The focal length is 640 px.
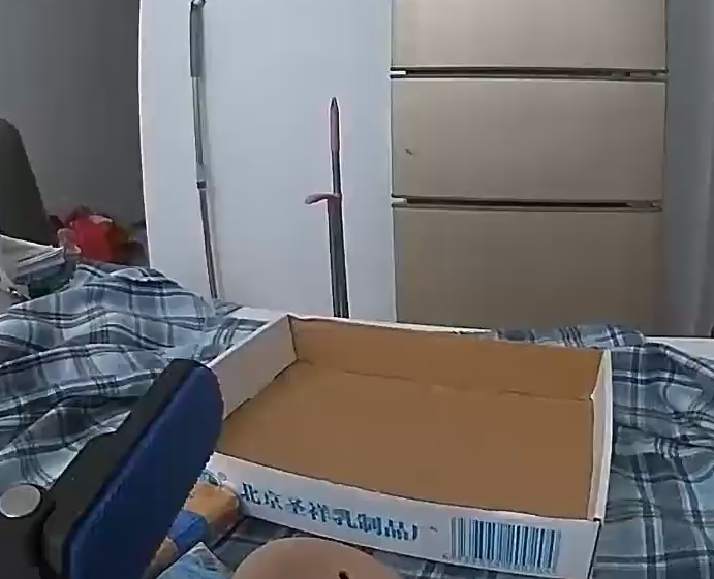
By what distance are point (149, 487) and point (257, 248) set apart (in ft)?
6.085

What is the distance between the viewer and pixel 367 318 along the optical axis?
74.26 inches

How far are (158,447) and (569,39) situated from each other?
1.137 meters

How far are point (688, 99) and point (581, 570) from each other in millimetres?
1566

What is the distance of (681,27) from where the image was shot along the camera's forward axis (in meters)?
1.408

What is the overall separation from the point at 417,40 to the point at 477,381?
0.859m

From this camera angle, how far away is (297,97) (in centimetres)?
174.0

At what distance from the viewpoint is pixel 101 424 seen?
1.361ft

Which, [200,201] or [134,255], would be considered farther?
[134,255]

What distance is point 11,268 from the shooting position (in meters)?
0.605

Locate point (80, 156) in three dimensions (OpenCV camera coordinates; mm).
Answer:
(-1602, -681, 3327)

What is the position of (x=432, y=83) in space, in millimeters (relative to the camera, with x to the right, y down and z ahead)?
(136, -385, 1138)

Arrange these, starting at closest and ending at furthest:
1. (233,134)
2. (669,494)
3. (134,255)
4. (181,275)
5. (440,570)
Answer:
(440,570) < (669,494) < (233,134) < (181,275) < (134,255)

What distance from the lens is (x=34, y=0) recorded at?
2.755m

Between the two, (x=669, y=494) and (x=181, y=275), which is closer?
(x=669, y=494)

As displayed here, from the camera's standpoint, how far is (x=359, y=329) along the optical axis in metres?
0.471

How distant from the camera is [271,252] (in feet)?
6.268

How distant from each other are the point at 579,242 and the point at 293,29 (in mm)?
1029

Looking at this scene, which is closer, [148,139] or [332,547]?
[332,547]

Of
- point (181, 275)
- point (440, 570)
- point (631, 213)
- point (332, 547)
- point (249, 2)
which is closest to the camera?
point (332, 547)

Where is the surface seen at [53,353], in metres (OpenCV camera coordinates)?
(-0.233, 0.056, 0.446)

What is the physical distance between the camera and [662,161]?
1.065m

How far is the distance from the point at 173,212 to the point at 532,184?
4.023 feet
